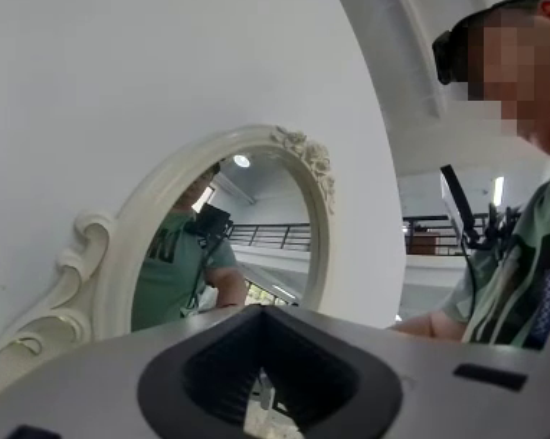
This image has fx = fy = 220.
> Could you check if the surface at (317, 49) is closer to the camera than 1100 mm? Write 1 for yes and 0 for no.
1
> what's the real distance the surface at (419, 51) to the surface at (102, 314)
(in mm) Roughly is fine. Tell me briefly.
Around 5606 mm, point to point.
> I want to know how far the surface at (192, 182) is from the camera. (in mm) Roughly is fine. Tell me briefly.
Approximately 320 mm.
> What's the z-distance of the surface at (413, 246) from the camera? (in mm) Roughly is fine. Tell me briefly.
3788 mm from the camera.
